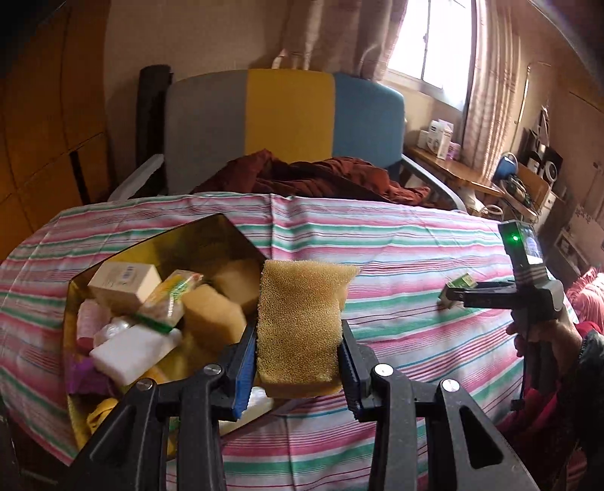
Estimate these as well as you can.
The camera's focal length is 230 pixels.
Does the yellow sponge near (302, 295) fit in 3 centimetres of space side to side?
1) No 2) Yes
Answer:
1
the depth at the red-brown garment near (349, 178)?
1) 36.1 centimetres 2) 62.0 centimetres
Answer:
2
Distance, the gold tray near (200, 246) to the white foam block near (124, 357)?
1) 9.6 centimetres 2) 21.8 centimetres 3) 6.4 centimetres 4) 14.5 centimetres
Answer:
2
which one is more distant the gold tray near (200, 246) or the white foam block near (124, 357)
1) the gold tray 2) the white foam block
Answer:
1
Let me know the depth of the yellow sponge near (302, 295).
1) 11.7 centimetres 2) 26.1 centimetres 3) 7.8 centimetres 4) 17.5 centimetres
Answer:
1
